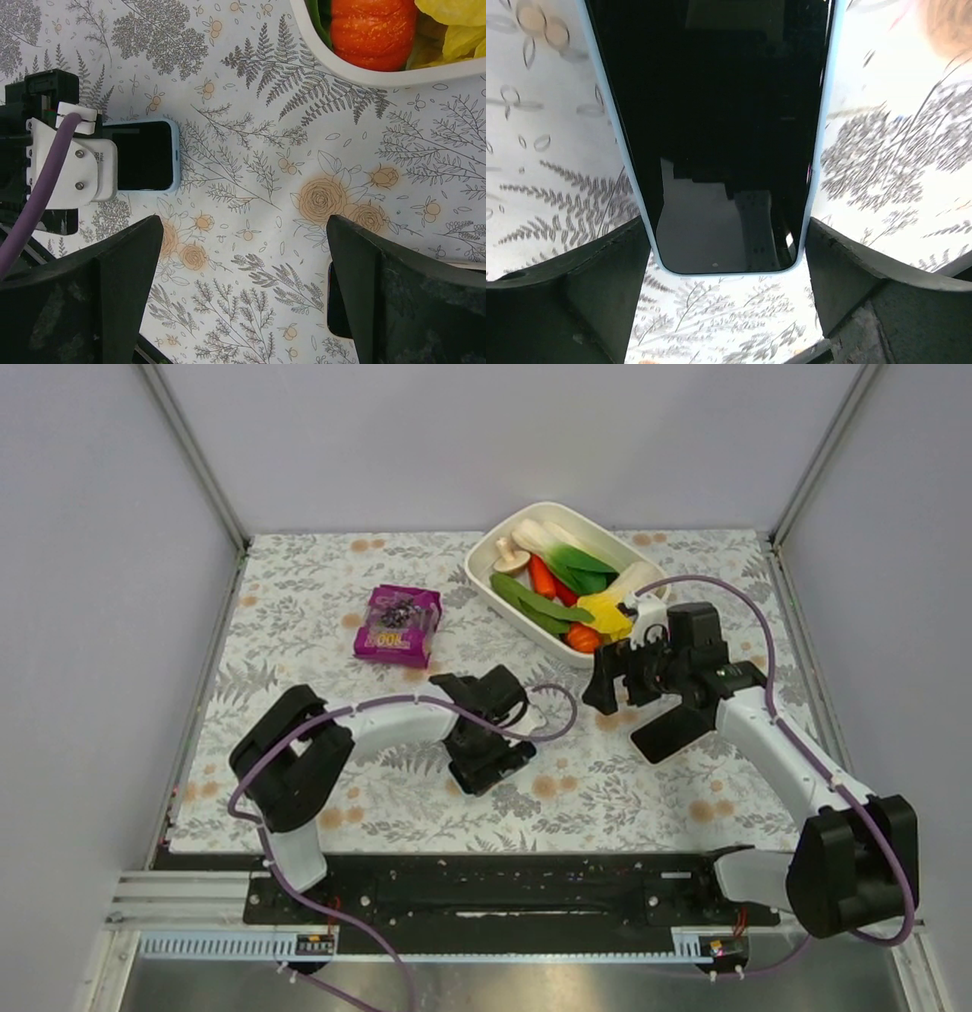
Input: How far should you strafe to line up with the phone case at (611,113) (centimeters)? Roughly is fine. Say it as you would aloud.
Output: left: four centimetres
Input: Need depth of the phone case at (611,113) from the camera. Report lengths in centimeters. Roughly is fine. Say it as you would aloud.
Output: ten centimetres
